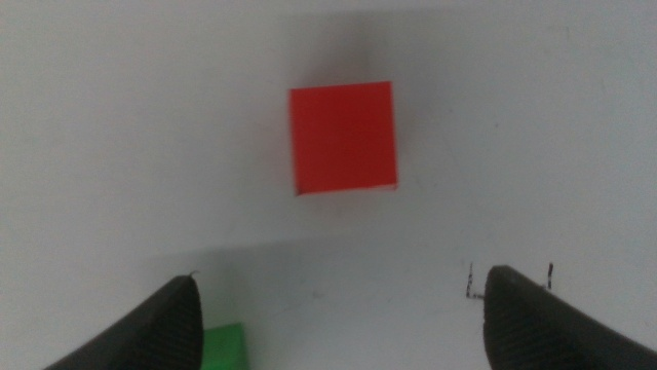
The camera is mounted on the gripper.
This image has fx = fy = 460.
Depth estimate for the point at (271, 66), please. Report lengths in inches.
It's about 10.4 in away.
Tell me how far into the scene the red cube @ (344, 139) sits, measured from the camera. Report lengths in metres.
Close to 0.219 m.
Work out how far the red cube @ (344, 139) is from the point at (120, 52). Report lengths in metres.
I'd say 0.138 m.
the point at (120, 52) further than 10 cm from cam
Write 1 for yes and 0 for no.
1
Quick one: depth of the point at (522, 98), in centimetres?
Roughly 27.7 cm.
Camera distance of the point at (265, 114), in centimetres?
26.6 cm from the camera.
